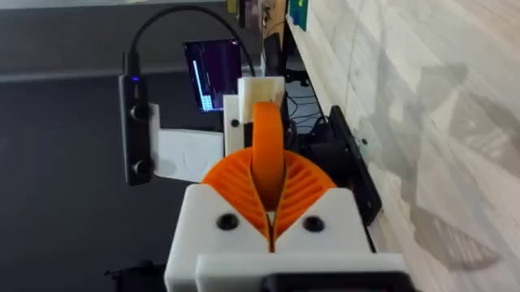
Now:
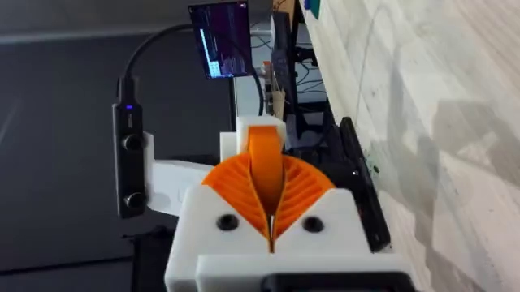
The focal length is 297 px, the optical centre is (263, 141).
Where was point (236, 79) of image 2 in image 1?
hidden
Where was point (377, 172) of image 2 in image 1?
[365, 144]
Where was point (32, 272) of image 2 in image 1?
out of view
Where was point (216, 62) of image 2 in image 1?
[208, 96]
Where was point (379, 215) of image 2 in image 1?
[369, 184]
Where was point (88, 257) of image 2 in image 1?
out of view
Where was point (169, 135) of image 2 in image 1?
hidden
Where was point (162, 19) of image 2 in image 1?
[156, 60]
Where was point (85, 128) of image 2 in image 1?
[74, 162]
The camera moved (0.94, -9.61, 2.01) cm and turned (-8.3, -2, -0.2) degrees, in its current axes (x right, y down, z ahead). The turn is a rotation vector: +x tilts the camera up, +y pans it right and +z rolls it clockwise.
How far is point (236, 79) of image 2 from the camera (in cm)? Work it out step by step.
Same point in image 1: hidden, so can't triangulate
Estimated depth ≈ 299.9 cm
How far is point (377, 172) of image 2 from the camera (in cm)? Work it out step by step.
Same point in image 1: (365, 144)
Lens distortion: small
Without the rotation = (365, 144) rotated by (8.3, 2, 0.2) degrees = (378, 101)
Parallax in y = 101 − 172 = -71 px
Pixels from centre = 101 − 141 = -40 px
Depth = (focal length × move down − pixels from centre × move ahead) ÷ parallax = (297 × (-9.61) − (-40) × 2.01) ÷ (-71) = (-2854.17 − (-80.4)) ÷ (-71) = -2773.77 ÷ (-71) = 39.1 cm
